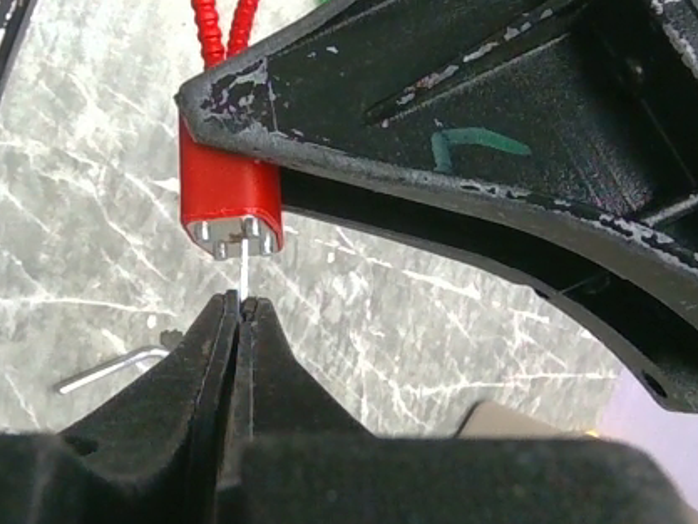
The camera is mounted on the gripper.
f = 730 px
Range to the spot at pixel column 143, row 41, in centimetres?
40.1 cm
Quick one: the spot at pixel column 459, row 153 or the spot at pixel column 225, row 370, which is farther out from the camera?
the spot at pixel column 459, row 153
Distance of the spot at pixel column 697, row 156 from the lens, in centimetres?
12.5 cm
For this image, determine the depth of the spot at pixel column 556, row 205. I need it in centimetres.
12.2 cm
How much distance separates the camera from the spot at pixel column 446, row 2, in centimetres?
13.8 cm
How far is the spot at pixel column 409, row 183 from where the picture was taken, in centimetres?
13.0 cm
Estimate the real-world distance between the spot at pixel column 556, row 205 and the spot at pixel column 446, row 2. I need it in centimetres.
4.5 cm
